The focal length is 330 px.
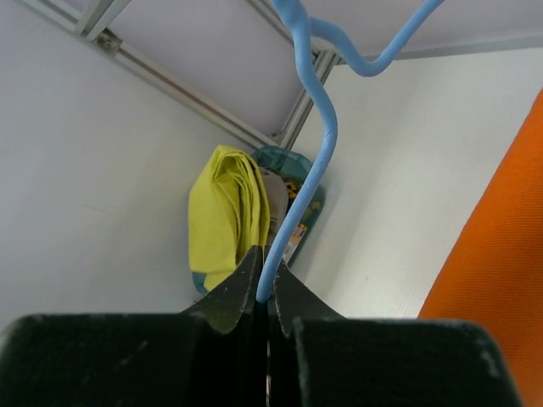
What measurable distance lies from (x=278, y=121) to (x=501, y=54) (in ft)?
1.637

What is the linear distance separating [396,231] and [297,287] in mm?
488

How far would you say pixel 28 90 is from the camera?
1.861 feet

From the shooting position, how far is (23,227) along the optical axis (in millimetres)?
621

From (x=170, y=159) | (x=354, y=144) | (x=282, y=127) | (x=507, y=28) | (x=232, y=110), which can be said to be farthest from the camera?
(x=282, y=127)

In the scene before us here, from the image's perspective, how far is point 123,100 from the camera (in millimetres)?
649

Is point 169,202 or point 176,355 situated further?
point 169,202

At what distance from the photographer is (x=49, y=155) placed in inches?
24.16

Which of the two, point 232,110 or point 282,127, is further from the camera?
point 282,127

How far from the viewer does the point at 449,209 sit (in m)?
0.494

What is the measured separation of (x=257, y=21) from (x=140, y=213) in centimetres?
51.7

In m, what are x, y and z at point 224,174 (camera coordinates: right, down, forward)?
(-0.084, -0.058, 0.598)

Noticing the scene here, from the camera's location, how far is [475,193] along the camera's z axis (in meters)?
0.474

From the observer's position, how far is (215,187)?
23.58 inches

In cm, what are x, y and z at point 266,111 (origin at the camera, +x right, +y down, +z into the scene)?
(-1.2, -24.4, 85.3)

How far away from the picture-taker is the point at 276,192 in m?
0.633

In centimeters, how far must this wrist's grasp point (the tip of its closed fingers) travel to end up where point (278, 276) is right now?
4.5

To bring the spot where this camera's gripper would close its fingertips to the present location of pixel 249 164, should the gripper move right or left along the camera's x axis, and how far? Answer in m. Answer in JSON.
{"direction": "left", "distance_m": 0.033}

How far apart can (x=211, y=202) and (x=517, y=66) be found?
21.18 inches

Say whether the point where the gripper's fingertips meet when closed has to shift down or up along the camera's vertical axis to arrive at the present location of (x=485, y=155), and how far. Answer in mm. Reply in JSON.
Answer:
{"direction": "up", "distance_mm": 95}

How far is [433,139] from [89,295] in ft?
2.489

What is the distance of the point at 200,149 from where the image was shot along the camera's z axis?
767 millimetres

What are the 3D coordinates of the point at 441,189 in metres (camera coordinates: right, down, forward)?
(0.264, -0.026, 0.514)

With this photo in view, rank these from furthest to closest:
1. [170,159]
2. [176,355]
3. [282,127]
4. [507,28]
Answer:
1. [282,127]
2. [170,159]
3. [507,28]
4. [176,355]

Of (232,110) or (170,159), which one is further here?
(232,110)

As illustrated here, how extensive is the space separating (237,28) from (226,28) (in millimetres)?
28

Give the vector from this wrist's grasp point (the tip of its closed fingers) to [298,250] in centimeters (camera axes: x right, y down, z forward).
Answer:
(5.8, 7.0, 53.4)
